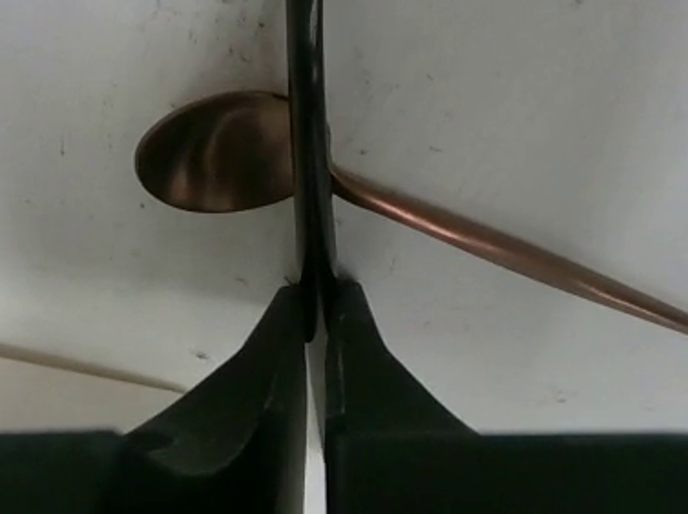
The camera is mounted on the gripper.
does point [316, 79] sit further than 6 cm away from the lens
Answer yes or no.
yes
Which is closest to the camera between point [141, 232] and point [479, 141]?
point [479, 141]
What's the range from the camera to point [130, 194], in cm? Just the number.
12.9
